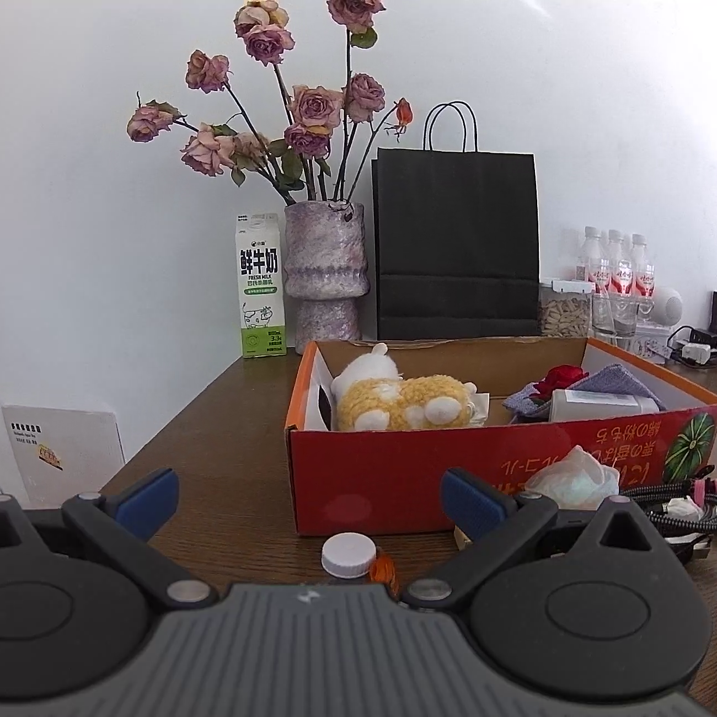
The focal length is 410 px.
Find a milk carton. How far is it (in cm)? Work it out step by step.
Pixel: (260, 287)
Edge pixels: (238, 286), (282, 284)
Apparent size = sqrt((282 - 238)^2 + (286 - 284)^2) = 44 px
Real size: about 6.8 cm
Distance = focal length * real size / apparent size = 410 * 6.8 / 44 = 63.4 cm
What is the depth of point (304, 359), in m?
0.35
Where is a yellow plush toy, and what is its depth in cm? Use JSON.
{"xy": [402, 406], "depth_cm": 28.7}
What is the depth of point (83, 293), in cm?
78.4
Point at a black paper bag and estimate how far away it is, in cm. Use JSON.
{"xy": [455, 249], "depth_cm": 56.8}
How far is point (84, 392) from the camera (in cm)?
84.9
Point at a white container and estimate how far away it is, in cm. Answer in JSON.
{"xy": [600, 406], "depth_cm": 22.4}
